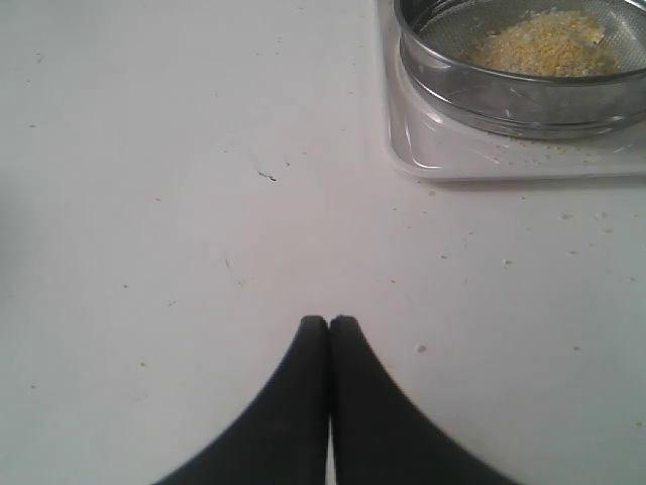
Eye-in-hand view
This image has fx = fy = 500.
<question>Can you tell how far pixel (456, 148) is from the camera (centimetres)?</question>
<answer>32.1 centimetres</answer>
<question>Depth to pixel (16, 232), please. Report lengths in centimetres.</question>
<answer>29.3 centimetres</answer>
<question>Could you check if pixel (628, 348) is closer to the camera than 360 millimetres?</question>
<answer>Yes</answer>
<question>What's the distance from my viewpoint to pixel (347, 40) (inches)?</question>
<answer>16.4 inches</answer>
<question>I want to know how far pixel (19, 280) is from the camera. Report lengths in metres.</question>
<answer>0.269 metres</answer>
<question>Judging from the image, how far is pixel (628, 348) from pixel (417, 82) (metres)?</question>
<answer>0.209 metres</answer>
